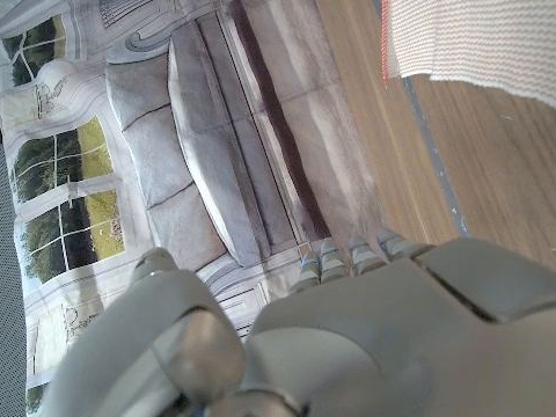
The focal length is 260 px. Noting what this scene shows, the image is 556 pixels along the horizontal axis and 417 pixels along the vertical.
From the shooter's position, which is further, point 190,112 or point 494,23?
point 190,112

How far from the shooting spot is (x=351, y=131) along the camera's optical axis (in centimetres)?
56.1

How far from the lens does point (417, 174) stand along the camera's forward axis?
1.068 feet

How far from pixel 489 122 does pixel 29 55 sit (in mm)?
1081

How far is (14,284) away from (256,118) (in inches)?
52.65

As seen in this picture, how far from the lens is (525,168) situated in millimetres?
163

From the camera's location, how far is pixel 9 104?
2.413ft

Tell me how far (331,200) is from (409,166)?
0.208 metres

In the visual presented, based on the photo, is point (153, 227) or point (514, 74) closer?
point (514, 74)

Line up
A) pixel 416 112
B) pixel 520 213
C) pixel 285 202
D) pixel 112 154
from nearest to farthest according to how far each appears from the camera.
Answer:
pixel 520 213
pixel 416 112
pixel 285 202
pixel 112 154

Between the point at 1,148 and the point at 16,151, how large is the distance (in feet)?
2.822

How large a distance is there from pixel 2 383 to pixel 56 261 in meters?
0.932

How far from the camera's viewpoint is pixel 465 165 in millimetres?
225

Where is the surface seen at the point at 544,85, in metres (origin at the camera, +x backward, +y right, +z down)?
(-0.134, 0.142, -0.060)

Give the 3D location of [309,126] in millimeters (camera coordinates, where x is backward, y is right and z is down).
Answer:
(-574, 72, -166)

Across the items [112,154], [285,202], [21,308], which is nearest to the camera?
[285,202]

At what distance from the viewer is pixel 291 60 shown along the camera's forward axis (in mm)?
608

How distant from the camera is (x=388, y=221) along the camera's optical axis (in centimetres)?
51.3

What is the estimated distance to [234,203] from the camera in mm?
542

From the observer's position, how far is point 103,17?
74.5 centimetres

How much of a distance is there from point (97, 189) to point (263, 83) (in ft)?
1.503

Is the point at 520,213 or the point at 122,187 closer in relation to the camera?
the point at 520,213

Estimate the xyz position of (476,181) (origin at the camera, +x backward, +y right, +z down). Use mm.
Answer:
(-214, 169, -21)
